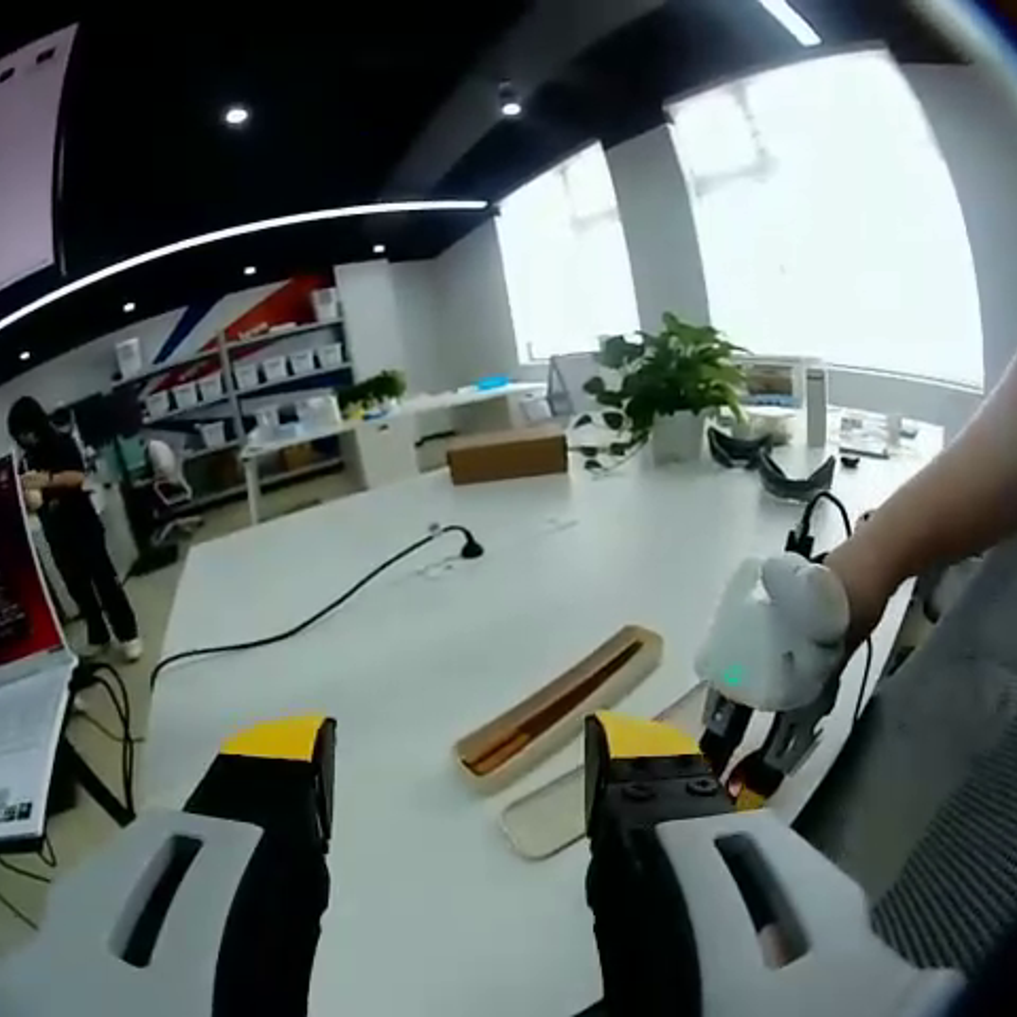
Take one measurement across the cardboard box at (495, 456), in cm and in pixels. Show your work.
True size ≈ 29.8 cm
Opposite edges: (448, 464), (565, 446)
Size in pixels = sqrt((565 - 448)^2 + (464 - 446)^2) = 118 px
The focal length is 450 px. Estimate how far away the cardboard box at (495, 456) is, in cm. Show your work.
Distance = focal length * true size / size in pixels = 450 * 29.8 / 118 = 113.6 cm
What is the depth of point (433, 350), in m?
6.242
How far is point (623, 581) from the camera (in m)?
0.584
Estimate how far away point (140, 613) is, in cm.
259.8
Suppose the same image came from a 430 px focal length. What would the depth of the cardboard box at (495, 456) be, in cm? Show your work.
Distance = focal length * true size / size in pixels = 430 * 29.8 / 118 = 108.6 cm
